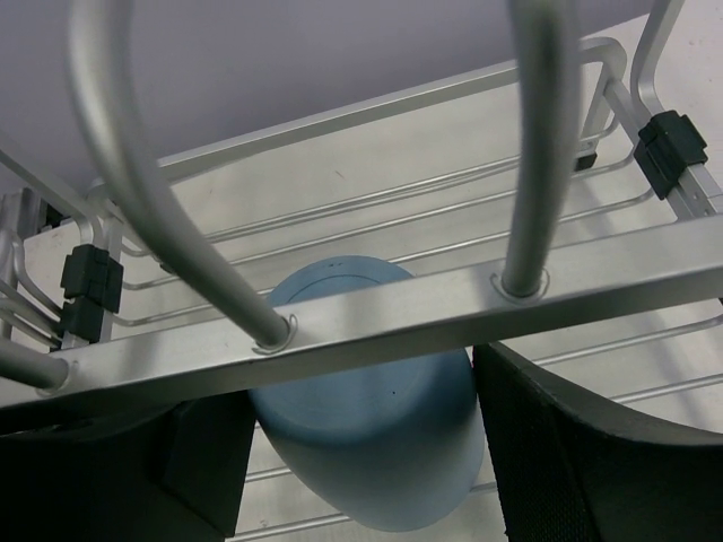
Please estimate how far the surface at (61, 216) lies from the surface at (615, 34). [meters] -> Between the surface at (61, 216) and the surface at (615, 34), the distance is 0.507 m.
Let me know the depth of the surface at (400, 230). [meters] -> The distance between the lens and the surface at (400, 230) is 0.304 m.
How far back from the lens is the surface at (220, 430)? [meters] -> The surface at (220, 430) sits 0.101 m from the camera.
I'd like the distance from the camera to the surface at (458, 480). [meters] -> The camera is separated from the surface at (458, 480) by 0.142 m.
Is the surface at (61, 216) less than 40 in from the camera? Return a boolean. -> True
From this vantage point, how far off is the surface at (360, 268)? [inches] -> From the lens, the surface at (360, 268) is about 4.9 in away.
